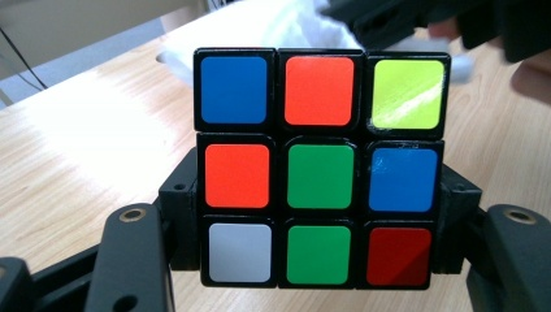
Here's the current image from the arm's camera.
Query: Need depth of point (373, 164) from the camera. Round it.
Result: 3 inches
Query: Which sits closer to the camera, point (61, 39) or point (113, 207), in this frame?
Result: point (113, 207)
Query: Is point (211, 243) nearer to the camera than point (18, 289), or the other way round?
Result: point (18, 289)
